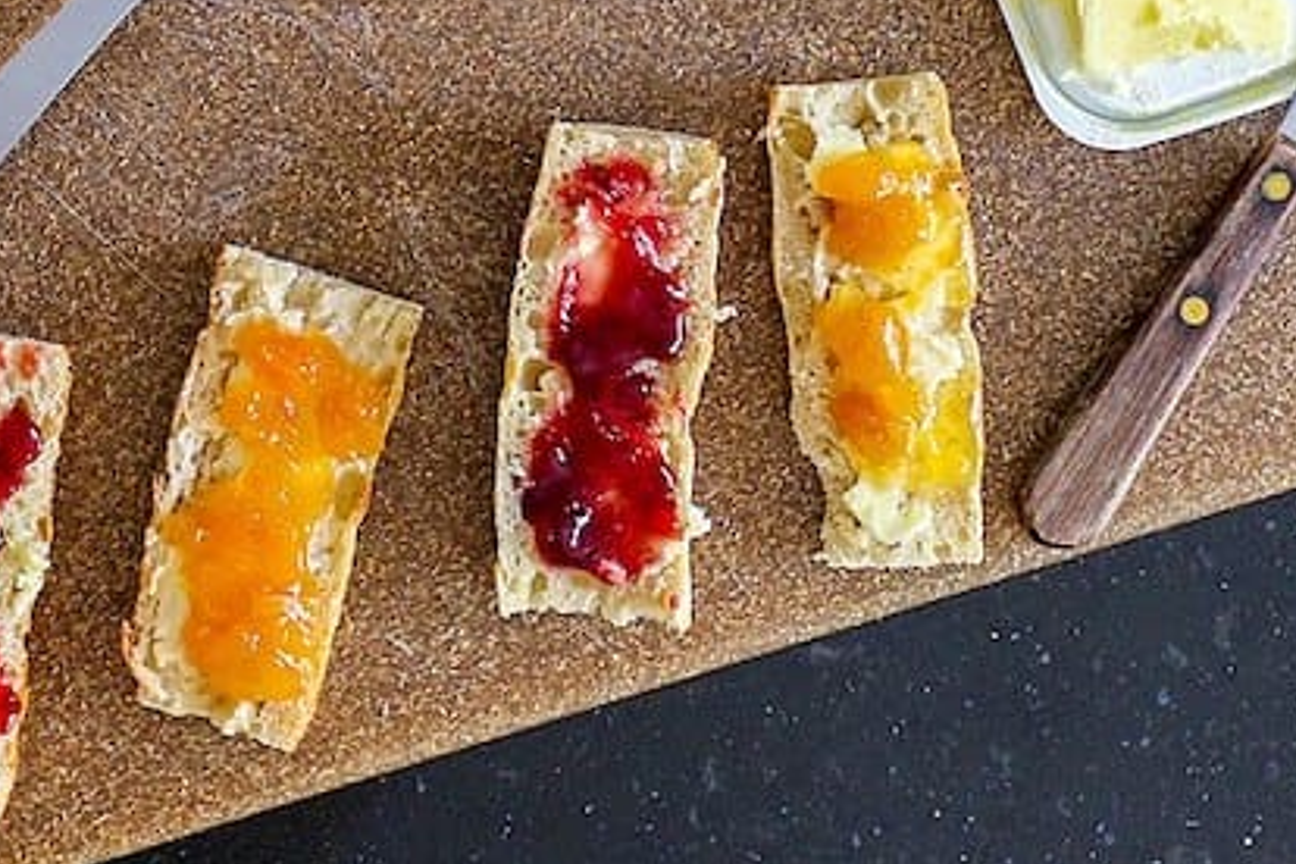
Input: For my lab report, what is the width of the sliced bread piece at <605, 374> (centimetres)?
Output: 4.6 centimetres
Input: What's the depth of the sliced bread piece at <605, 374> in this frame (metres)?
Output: 0.808 metres
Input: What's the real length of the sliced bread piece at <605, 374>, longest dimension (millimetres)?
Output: 117 millimetres
